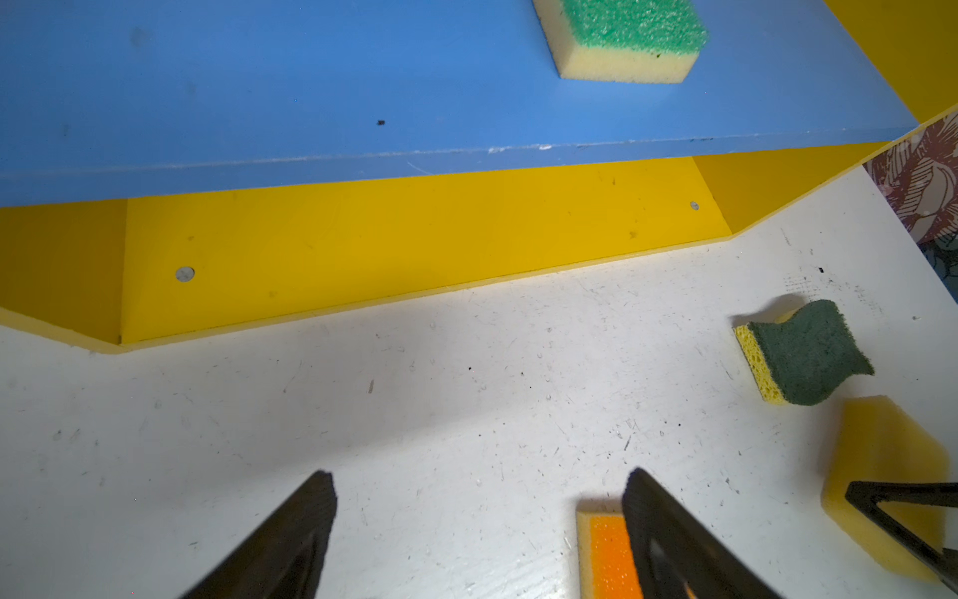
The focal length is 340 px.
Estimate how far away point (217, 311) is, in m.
0.21
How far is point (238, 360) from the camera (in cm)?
20.9
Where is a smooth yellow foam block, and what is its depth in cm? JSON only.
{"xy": [869, 460], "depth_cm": 26.7}
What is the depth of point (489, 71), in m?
0.14
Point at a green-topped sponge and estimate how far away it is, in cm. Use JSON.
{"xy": [613, 40], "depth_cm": 14.0}
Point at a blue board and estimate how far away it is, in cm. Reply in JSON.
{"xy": [177, 96], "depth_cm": 10.5}
